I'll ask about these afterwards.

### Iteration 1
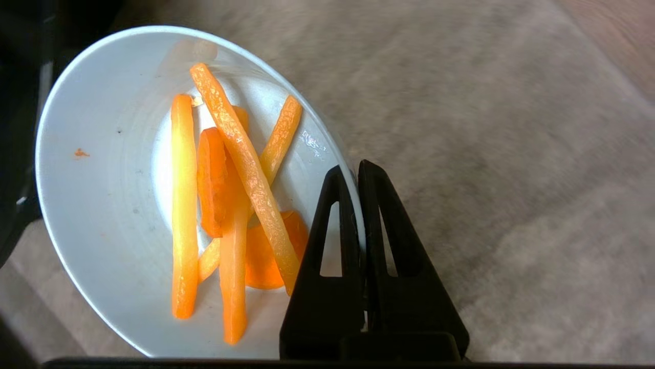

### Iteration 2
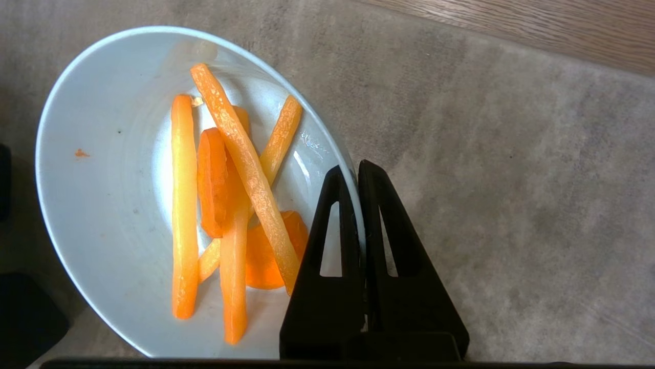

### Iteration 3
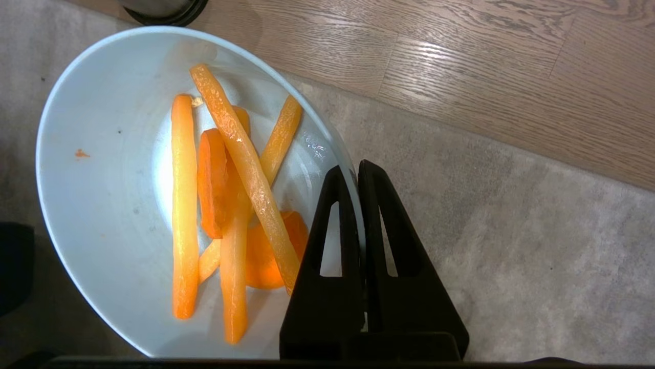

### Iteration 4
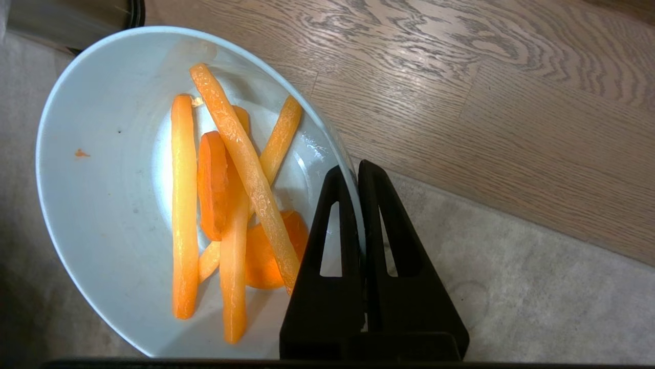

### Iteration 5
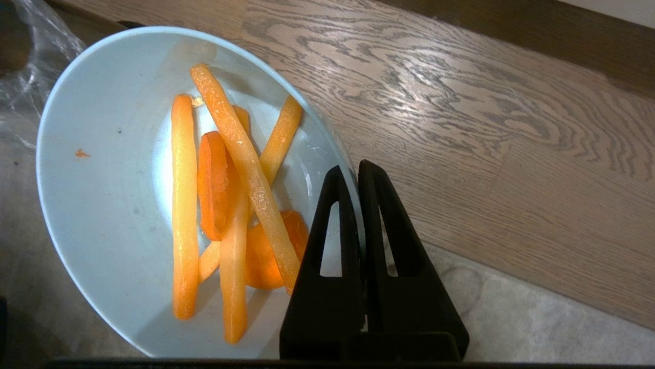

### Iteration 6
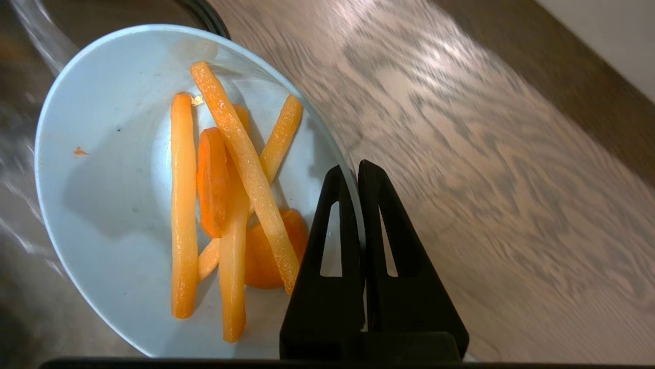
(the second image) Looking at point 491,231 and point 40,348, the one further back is point 40,348.
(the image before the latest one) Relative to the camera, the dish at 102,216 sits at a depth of 137 mm.
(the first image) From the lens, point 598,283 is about 670 mm away.
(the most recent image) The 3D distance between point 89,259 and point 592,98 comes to 611 mm.
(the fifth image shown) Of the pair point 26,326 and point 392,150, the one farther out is point 26,326.
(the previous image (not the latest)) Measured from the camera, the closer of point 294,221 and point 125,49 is point 125,49.
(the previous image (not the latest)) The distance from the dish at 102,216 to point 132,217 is 13 mm.
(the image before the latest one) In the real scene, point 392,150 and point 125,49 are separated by 628 mm, point to point.
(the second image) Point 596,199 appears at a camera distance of 651 mm.
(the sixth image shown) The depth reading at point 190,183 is 133 mm.
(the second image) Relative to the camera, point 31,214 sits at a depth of 936 mm.
